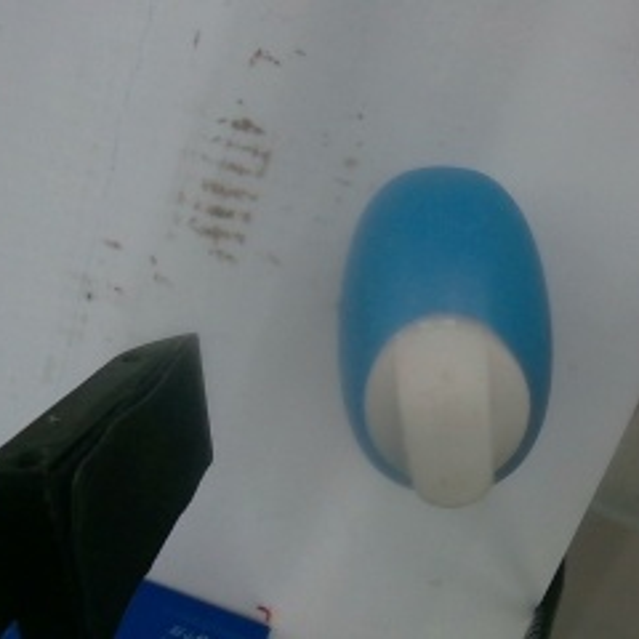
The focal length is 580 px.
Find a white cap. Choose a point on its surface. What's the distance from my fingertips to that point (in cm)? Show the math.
Where the fingertips would meet: at (451, 358), depth ≈ 11.4 cm
White cap: at (445, 384), depth ≈ 10.8 cm
Forward = object depth - fingertip depth = 10.8 - 11.4 = -0.6 cm
Right of the fingertips ≈ -0.2 cm
Down from the fingertips ≈ 0.5 cm
Total distance = √(forward² + right² + down²) = √((-0.6)² + (-0.2)² + 0.5²) = 0.8 cm
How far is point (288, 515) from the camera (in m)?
0.325
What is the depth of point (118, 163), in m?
0.293
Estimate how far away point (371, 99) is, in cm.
28.1
